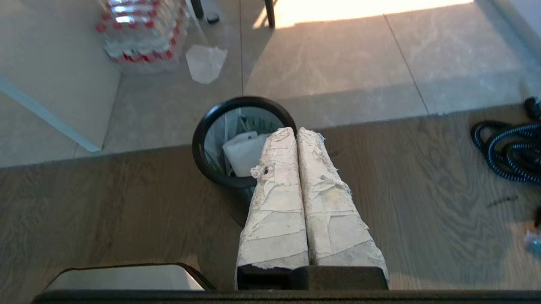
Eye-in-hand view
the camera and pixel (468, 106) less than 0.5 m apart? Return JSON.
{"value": false}

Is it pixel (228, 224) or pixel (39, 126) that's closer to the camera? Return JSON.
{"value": "pixel (228, 224)"}

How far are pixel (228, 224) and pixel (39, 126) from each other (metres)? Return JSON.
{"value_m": 0.878}

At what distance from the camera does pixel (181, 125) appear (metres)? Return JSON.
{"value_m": 0.970}

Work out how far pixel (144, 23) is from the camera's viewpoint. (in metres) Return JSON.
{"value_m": 0.947}

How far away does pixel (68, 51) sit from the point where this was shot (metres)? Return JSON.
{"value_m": 0.839}

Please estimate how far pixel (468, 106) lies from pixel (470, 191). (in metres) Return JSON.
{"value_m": 0.303}

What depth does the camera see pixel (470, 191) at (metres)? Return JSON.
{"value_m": 0.758}

